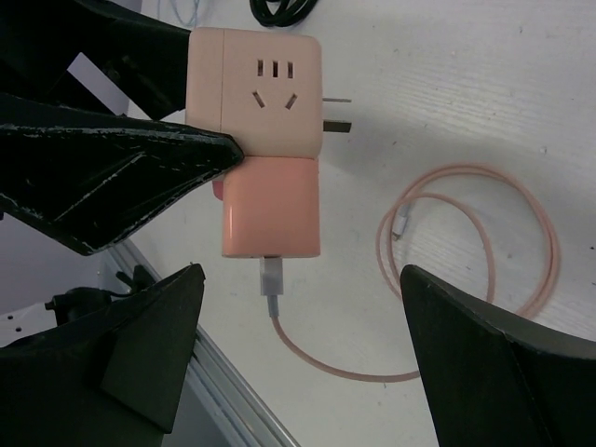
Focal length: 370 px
Between the socket at (256, 88) and the plug at (270, 205), my fingertips are closest to the plug.
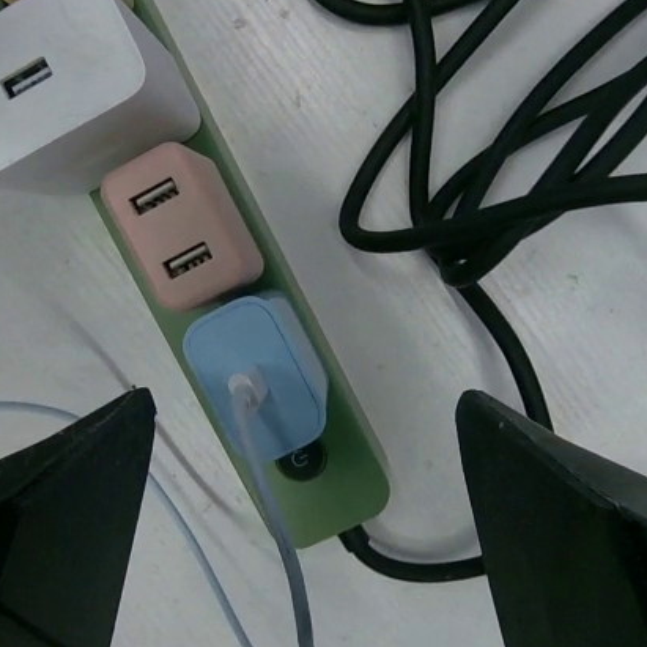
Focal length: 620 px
Between the white adapter at (46, 85) and the pink adapter at (177, 227), my fingertips are closest to the pink adapter.
